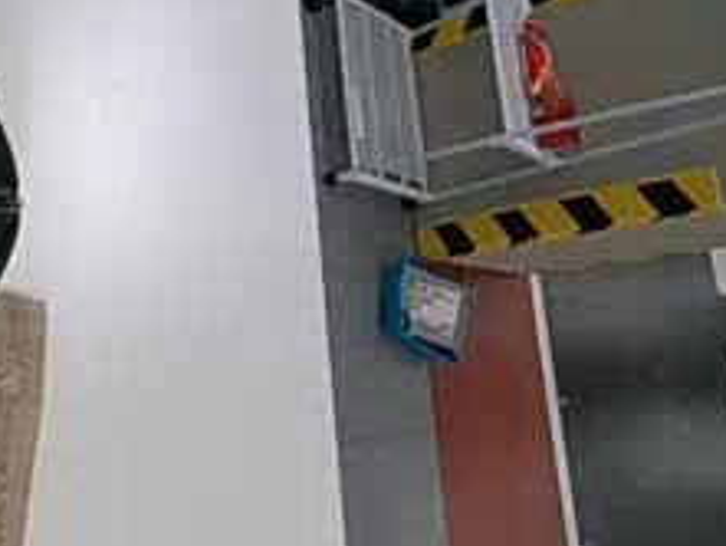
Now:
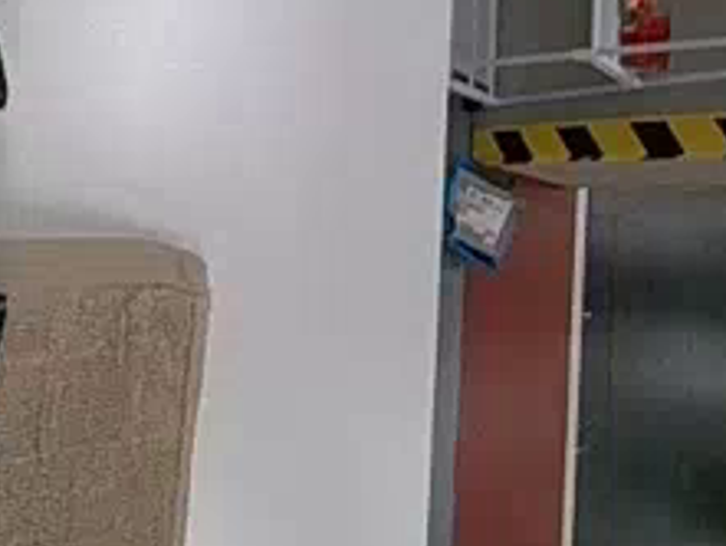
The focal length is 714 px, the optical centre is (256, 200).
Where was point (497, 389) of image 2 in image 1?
[484, 491]
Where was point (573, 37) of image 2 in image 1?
[487, 125]
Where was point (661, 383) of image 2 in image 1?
[654, 466]
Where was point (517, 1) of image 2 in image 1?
[435, 102]
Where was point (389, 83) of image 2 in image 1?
[239, 134]
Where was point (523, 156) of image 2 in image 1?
[466, 246]
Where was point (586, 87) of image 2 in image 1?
[510, 171]
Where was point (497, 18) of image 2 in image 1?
[420, 119]
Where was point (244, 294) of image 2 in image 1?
[94, 333]
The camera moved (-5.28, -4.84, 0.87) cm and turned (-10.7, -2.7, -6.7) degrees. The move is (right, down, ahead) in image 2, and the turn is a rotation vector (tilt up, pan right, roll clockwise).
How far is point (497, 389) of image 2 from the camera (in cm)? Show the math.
In image 1: (484, 491)
Lens distortion: small
Without the rotation = (484, 491) rotated by (10.7, 2.7, 6.7) degrees = (480, 373)
Disparity in x = 480 − 497 = -17 px
Pixels from centre = 480 − 256 = 224 px
Depth = (focal length × move right − pixels from centre × move ahead) ÷ disparity = (714 × (-5.28) − 224 × 0.87) ÷ (-17) = (-3769.92 − 194.88) ÷ (-17) = -3964.8 ÷ (-17) = 233.2 cm
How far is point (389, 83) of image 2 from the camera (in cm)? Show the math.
In image 1: (239, 134)
Lens distortion: small
Without the rotation = (239, 134) rotated by (10.7, 2.7, 6.7) degrees = (289, -4)
Disparity in x = 289 − 389 = -100 px
Pixels from centre = 289 − 256 = 33 px
Depth = (focal length × move right − pixels from centre × move ahead) ÷ disparity = (714 × (-5.28) − 33 × 0.87) ÷ (-100) = (-3769.92 − 28.71) ÷ (-100) = -3798.63 ÷ (-100) = 38.0 cm
